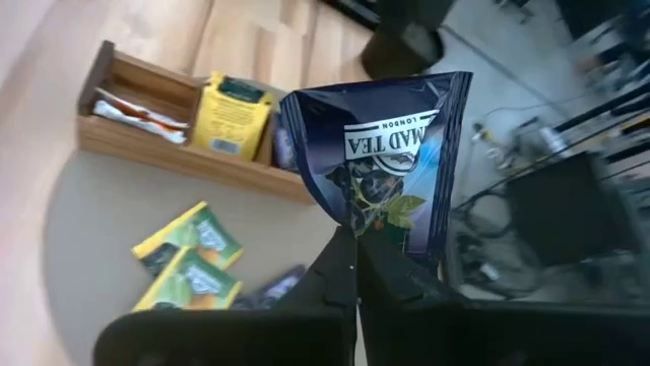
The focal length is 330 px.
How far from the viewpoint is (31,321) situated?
233mm

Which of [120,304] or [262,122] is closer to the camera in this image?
[120,304]

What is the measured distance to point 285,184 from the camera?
0.36m

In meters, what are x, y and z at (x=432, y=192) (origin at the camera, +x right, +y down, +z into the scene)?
(0.036, 0.002, 0.108)

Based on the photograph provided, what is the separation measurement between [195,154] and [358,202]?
0.23 m

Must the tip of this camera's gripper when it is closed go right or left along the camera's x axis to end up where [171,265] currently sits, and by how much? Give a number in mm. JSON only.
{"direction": "left", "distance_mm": 143}

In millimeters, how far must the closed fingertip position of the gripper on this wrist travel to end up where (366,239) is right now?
17

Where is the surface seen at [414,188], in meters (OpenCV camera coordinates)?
(0.030, 0.001, 0.107)

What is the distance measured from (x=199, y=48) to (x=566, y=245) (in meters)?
2.30

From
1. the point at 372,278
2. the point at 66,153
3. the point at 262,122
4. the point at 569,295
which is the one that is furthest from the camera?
the point at 569,295

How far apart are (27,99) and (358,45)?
0.47 m

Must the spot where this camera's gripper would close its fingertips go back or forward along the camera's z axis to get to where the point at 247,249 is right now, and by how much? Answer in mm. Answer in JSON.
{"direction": "forward", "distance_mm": 227}

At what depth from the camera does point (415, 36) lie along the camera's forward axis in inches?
20.65

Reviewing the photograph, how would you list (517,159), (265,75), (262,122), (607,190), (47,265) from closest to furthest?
(47,265)
(262,122)
(265,75)
(607,190)
(517,159)

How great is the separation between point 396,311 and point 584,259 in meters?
2.42

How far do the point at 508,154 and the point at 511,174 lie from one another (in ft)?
0.66

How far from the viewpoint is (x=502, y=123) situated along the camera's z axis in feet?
9.28

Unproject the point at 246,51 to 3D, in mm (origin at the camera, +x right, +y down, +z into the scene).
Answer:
(-101, -178, 436)

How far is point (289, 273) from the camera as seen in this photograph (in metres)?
0.35

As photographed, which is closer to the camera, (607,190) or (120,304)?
(120,304)

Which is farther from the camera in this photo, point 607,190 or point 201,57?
point 607,190

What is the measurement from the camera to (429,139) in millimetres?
105

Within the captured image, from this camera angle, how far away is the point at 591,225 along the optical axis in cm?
187.4

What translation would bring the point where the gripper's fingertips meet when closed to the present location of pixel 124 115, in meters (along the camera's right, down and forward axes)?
(-0.161, -0.072, 0.139)

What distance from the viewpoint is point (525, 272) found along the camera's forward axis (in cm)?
124.6

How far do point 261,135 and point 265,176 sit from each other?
5.0 centimetres

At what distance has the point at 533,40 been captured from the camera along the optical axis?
424.7cm
